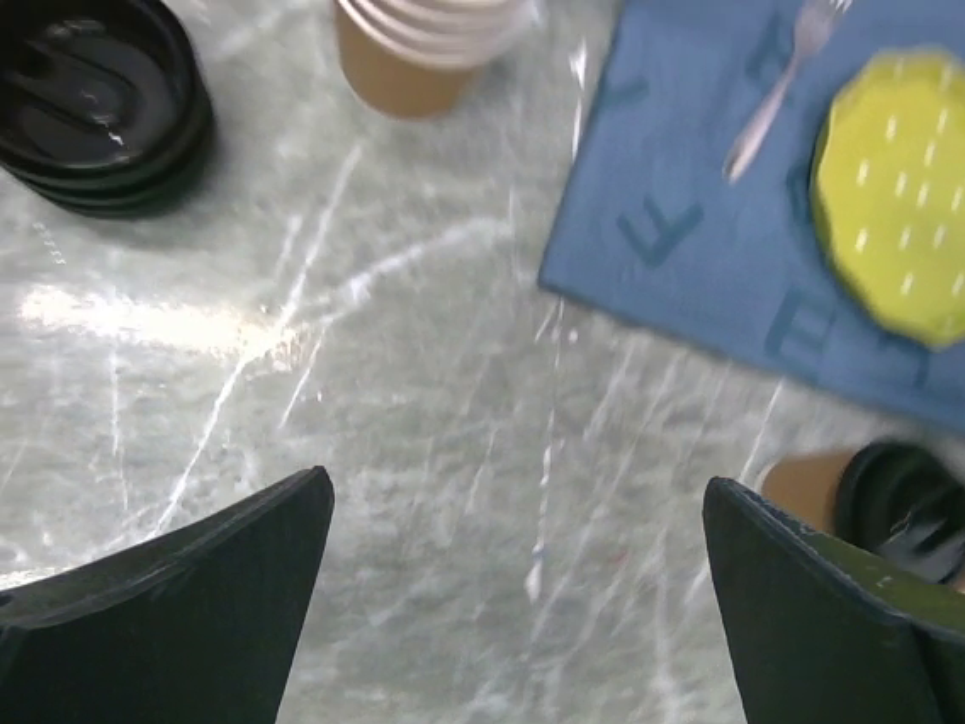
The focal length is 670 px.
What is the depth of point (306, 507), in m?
0.135
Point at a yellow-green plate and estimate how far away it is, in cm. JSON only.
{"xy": [923, 174], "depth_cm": 46.5}
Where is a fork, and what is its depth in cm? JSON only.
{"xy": [806, 38], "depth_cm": 44.0}
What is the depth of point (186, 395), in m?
0.317
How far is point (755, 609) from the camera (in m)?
0.116
